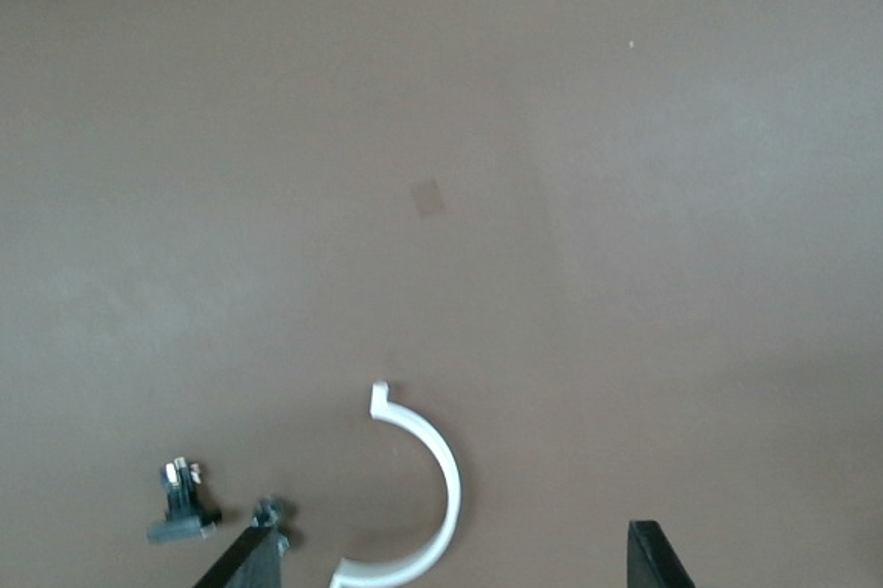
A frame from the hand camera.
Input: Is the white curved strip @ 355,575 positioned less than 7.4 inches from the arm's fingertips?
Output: no
